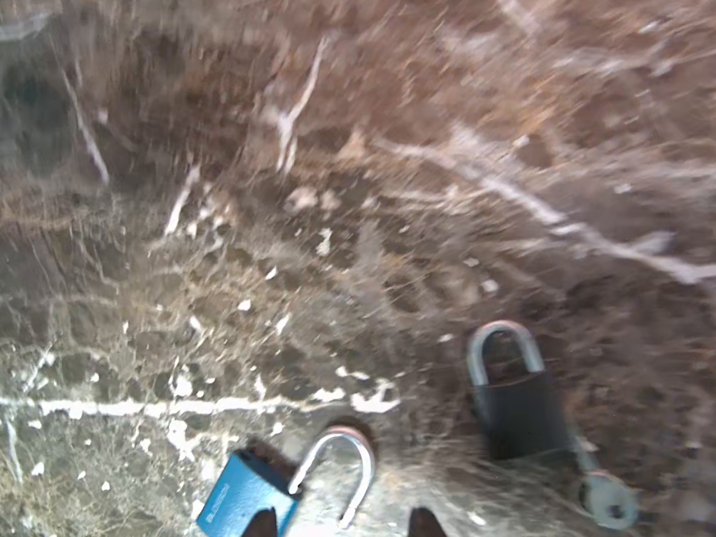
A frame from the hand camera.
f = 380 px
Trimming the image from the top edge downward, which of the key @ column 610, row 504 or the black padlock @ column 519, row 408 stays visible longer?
the key
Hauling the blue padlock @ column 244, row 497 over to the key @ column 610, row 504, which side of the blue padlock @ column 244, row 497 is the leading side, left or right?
right
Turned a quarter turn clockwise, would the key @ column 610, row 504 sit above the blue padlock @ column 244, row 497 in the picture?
no
